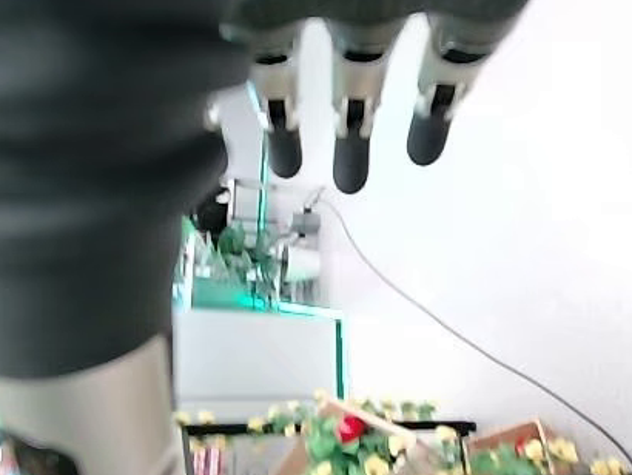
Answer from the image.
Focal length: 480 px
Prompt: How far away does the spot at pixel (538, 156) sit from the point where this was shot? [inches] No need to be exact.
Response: The estimated depth of the spot at pixel (538, 156) from the camera is 49 inches.

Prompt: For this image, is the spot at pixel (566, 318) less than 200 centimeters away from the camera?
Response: yes

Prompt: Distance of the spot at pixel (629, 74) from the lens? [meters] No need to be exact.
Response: The range from the camera to the spot at pixel (629, 74) is 1.04 meters.

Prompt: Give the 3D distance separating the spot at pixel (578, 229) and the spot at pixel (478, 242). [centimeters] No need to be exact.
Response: As the crow flies, the spot at pixel (578, 229) to the spot at pixel (478, 242) is 35 centimeters.

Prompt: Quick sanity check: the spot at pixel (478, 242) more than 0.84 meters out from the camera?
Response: yes

